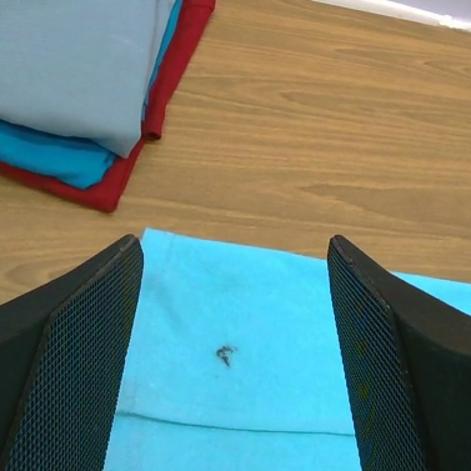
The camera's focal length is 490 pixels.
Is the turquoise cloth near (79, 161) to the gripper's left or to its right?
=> Left
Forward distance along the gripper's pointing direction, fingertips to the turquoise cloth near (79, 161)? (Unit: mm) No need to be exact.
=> About 127 millimetres
